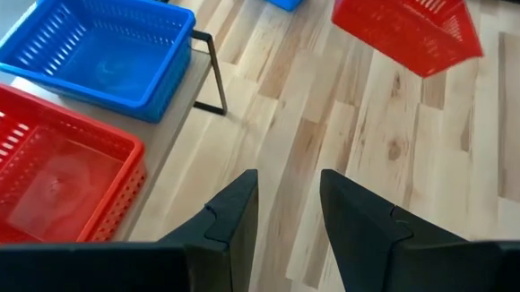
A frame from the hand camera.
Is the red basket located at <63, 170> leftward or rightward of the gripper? left
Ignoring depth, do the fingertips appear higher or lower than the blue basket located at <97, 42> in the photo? lower
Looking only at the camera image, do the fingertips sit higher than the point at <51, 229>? yes
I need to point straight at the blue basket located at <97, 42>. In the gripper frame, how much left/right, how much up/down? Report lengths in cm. 20.5 to the left, then 4.1 up
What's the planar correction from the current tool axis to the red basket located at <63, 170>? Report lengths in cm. 20.7 to the left, then 7.3 down
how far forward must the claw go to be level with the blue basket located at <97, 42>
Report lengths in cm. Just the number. 24.7
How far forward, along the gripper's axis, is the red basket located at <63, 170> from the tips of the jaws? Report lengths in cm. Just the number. 15.1
